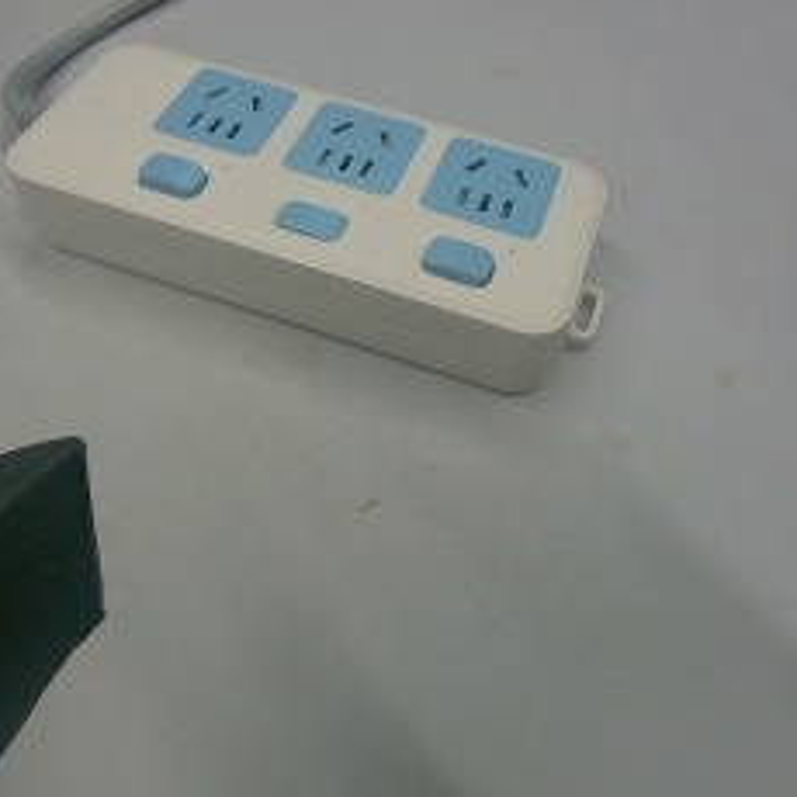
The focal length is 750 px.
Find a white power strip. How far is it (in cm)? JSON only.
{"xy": [320, 209], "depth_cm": 20.4}
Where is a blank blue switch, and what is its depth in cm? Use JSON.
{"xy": [459, 261], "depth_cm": 19.4}
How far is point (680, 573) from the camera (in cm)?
18.5
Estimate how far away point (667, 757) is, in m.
0.16
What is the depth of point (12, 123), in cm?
26.2
